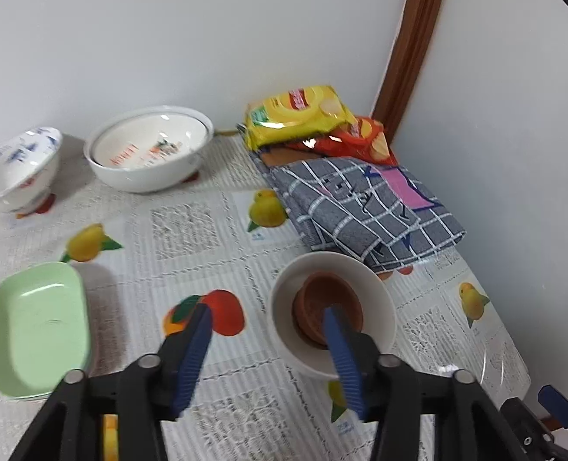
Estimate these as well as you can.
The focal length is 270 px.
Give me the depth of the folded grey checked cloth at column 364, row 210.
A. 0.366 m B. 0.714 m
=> A
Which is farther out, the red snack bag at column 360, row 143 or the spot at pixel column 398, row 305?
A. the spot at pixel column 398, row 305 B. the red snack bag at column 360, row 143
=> B
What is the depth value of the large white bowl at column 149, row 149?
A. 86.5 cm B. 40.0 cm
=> B
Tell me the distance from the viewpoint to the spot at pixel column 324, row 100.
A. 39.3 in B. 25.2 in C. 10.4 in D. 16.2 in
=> D
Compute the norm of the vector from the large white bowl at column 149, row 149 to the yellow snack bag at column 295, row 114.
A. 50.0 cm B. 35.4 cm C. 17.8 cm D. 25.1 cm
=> D
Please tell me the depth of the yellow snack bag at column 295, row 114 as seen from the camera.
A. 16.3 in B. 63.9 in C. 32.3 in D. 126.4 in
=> A
